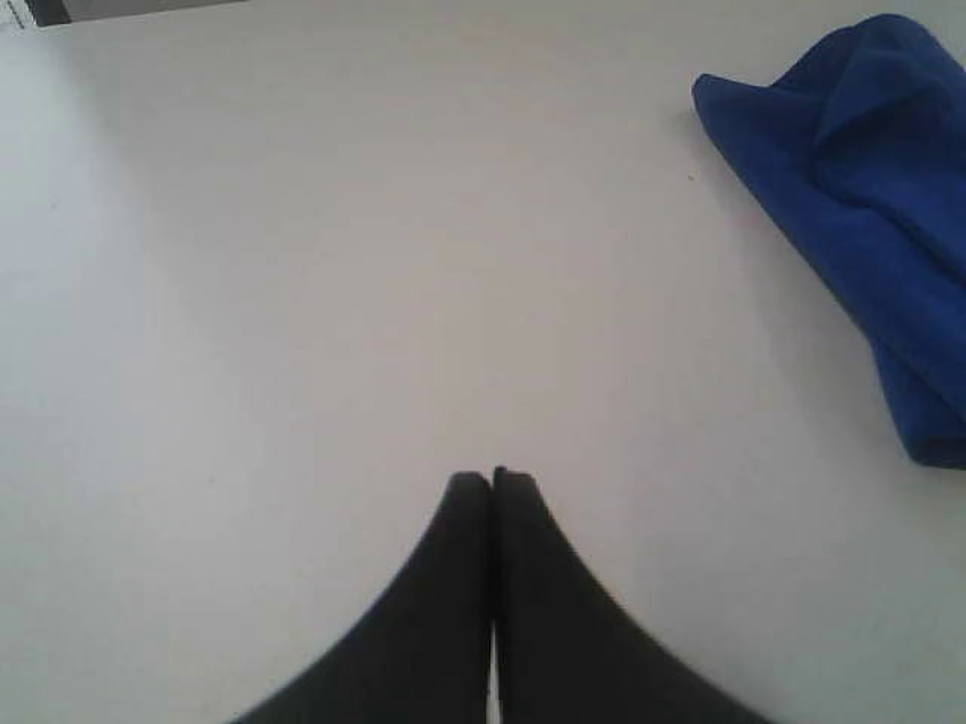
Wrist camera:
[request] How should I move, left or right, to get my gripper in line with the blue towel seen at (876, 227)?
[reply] right
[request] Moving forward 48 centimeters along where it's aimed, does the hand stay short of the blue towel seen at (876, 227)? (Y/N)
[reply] N
